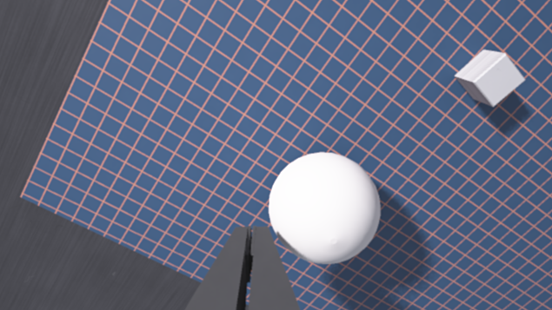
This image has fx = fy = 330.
Question: between point (384, 65) and the ball @ (324, 207) which is further from camera
Answer: point (384, 65)

Question: Does the block @ (489, 77) lie beyond 9 cm of the camera? Write 1 for yes and 0 for no.
Answer: 1

Question: Would point (424, 105) be more than 30 cm from the camera in this shot? Write 1 for yes and 0 for no.
Answer: 0

